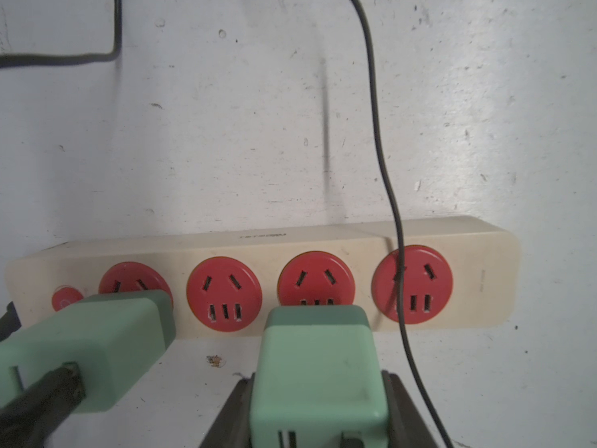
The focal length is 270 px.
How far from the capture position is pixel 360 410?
0.07 metres

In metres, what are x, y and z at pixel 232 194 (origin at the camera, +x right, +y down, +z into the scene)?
(-0.037, -0.015, 0.150)

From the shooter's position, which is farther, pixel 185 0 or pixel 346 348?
pixel 185 0

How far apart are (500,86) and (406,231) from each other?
81 millimetres

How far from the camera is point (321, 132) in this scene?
0.14 m

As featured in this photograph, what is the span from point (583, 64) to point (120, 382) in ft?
0.77

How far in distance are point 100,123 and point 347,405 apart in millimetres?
170

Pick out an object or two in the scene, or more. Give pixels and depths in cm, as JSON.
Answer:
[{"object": "green adapter", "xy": [316, 373], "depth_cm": 8.0}]

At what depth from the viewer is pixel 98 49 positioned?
136mm

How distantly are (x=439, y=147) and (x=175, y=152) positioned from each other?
0.14m

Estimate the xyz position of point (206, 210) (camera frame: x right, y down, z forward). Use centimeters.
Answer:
(-5.2, -0.7, 15.2)

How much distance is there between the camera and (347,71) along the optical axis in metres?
0.14

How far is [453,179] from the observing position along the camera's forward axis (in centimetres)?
14.5

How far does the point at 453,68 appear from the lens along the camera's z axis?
0.438ft

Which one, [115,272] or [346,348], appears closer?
[346,348]

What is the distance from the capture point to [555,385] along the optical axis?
0.568 ft

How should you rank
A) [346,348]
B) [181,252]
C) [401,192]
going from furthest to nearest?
[401,192] > [181,252] > [346,348]

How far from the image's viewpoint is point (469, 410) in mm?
180
